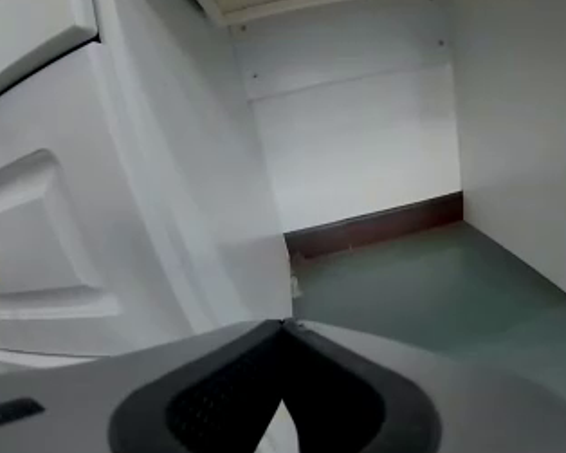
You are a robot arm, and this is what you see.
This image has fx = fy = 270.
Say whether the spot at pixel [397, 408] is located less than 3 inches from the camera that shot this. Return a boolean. True
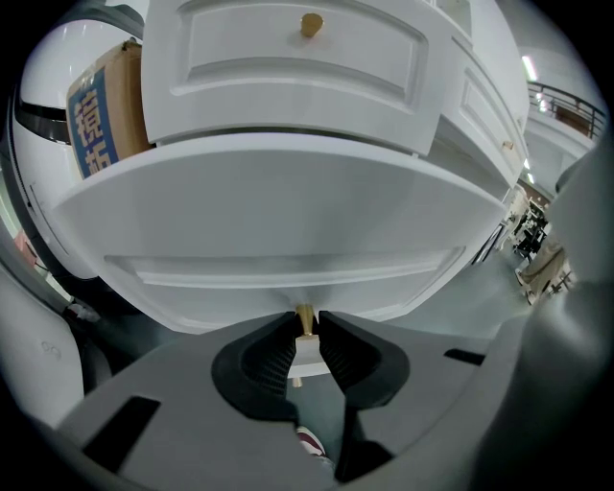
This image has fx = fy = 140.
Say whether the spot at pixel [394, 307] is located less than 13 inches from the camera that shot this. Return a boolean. True
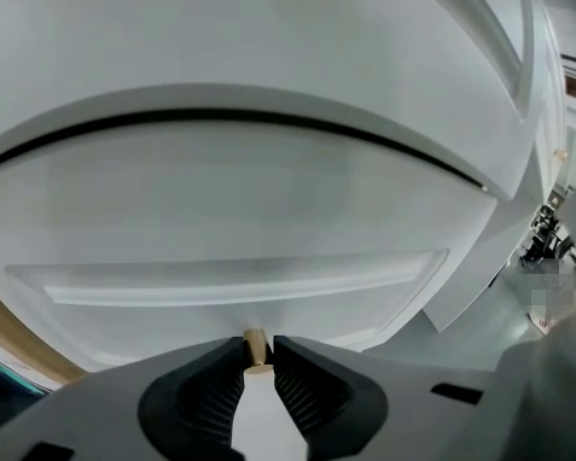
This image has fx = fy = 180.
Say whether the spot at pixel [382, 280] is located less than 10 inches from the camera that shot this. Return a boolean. True
